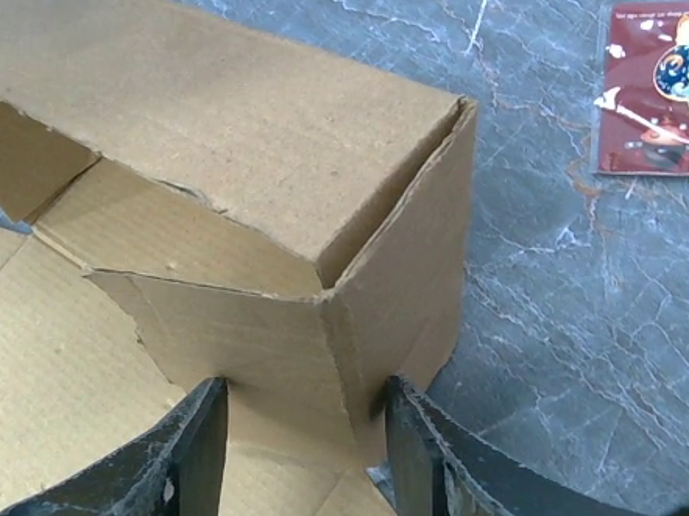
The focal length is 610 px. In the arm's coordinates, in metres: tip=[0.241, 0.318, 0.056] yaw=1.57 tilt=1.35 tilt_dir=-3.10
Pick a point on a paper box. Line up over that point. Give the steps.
Paper box: pixel (262, 190)
Going straight down, the gripper lands at: (304, 395)
Gap right in the picture ≈ 0.004 m
Gap up in the picture ≈ 0.021 m
Picture right, in the arm's axes = (cos(yaw), sin(yaw)) = (cos(1.57), sin(1.57)) = (0.001, 1.000)
Picture up, in the arm's axes = (-sin(yaw), cos(yaw)) = (-1.000, 0.001)
Move = gap right * picture right + gap up * picture up = 0.004 * (0.001, 1.000) + 0.021 * (-1.000, 0.001) = (-0.021, 0.004) m
New position = tip + move = (0.241, 0.318) + (-0.021, 0.004) = (0.220, 0.322) m
Distance to move = sqrt((-0.021)^2 + 0.004^2) = 0.021 m
Lined up to begin with (within 0.02 m)? 0.021 >= 0.02, so no
